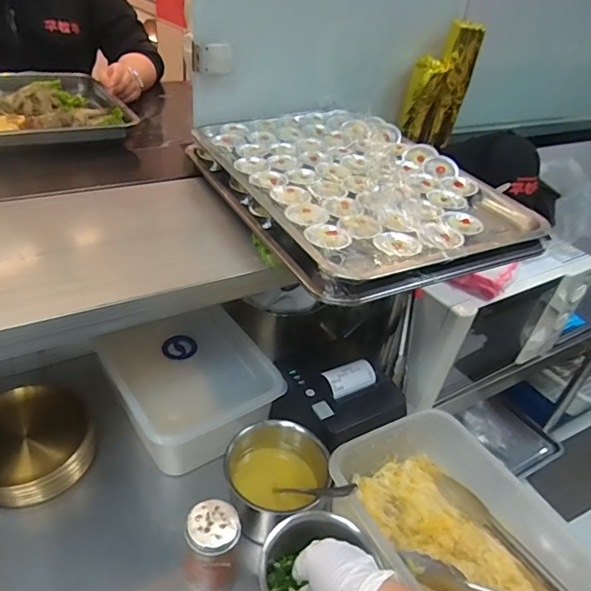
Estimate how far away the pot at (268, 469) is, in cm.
65.5
